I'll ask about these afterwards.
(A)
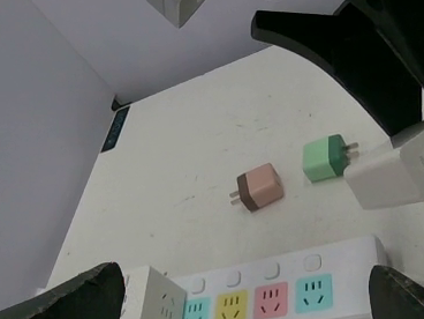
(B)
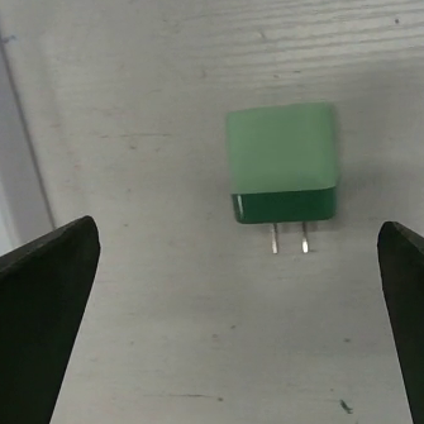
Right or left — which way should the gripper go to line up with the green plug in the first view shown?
right

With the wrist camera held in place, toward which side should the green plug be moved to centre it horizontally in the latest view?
left

